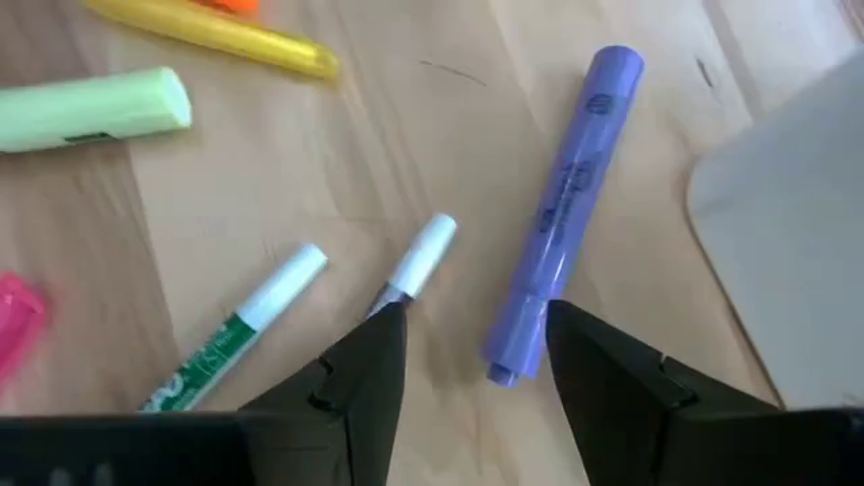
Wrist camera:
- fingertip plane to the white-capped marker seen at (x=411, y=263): 0.035 m
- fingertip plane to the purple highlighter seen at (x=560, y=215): 0.041 m
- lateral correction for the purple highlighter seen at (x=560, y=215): right
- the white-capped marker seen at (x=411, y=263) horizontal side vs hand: left
